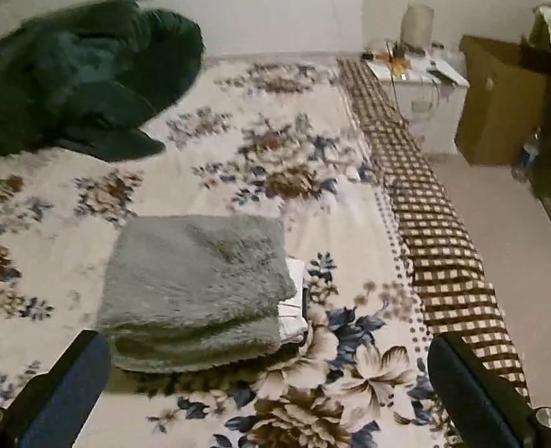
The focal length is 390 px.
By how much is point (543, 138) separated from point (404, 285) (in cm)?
157.2

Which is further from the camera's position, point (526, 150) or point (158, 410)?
point (526, 150)

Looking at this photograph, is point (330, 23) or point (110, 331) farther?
point (330, 23)

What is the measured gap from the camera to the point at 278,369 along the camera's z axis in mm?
587

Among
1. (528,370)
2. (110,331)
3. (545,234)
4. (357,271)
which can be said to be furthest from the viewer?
(545,234)

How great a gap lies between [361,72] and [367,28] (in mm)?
385

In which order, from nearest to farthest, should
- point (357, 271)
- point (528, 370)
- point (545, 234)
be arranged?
point (357, 271) < point (528, 370) < point (545, 234)

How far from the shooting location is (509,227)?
4.998 feet

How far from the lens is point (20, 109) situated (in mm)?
999

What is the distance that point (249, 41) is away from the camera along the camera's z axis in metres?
1.598

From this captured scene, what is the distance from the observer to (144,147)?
105.4cm

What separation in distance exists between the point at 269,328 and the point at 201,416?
0.187 m

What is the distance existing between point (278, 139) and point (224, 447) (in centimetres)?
82.5

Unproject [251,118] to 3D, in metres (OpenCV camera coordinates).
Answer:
(-0.076, -0.333, 1.184)

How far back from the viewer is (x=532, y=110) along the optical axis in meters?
1.534

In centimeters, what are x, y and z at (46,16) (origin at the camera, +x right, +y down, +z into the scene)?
(-109.0, -99.9, 141.1)

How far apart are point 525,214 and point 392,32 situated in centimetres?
109.9

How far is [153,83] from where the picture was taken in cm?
125.4

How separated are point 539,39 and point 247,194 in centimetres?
175.5

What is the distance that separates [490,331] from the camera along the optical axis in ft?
2.020

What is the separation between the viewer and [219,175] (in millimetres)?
976

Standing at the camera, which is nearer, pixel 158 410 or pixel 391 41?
pixel 158 410

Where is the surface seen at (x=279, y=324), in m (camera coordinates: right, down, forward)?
(0.007, 0.149, 0.560)
